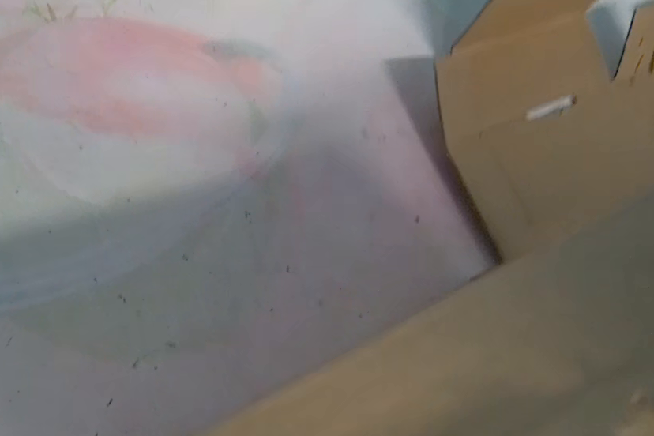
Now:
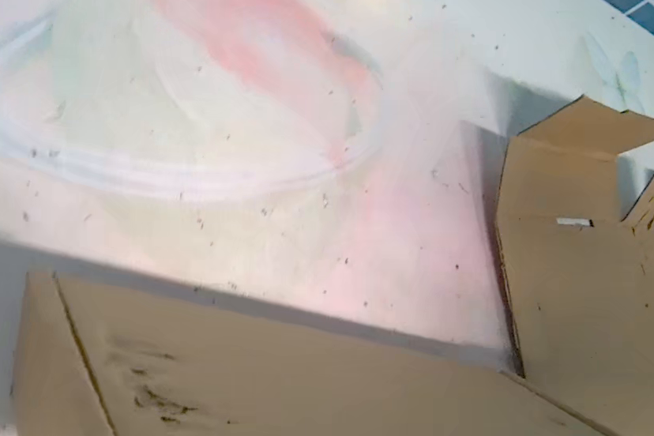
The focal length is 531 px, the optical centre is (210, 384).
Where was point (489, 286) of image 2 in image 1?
[461, 223]
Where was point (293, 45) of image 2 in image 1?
[172, 75]
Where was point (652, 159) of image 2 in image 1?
out of view
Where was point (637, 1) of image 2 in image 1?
out of view
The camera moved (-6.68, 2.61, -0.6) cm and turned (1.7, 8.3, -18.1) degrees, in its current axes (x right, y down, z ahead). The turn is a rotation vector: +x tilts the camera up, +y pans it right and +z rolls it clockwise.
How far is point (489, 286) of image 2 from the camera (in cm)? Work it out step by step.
In image 1: (461, 223)
Lens distortion: small, but non-square pixels can throw off triangulation
Depth ≈ 38.8 cm
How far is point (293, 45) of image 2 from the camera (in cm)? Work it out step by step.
In image 1: (172, 75)
Lens distortion: small, but non-square pixels can throw off triangulation
Depth ≈ 32.9 cm
